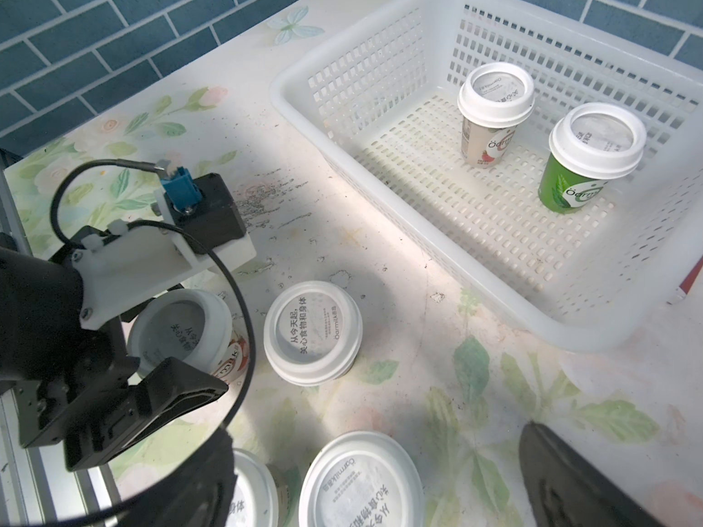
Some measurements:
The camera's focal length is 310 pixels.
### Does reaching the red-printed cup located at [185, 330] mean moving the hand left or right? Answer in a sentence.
The red-printed cup located at [185, 330] is positioned to the gripper's left.

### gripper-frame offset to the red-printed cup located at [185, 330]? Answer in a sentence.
In the gripper frame, the offset from the fingertips to the red-printed cup located at [185, 330] is 14.2 cm to the left, 5.9 cm down and 12.3 cm forward.

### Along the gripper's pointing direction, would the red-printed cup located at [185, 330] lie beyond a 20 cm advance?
No

